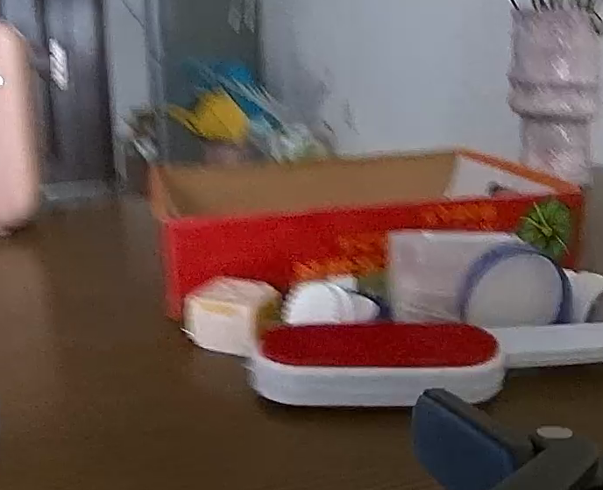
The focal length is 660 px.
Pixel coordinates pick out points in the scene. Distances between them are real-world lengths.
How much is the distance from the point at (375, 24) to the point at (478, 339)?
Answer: Roughly 175.0 cm in a straight line.
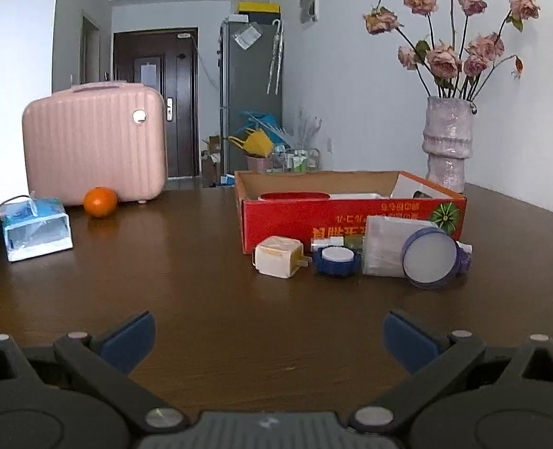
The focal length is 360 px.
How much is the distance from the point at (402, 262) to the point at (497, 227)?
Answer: Roughly 35.1 cm in a straight line.
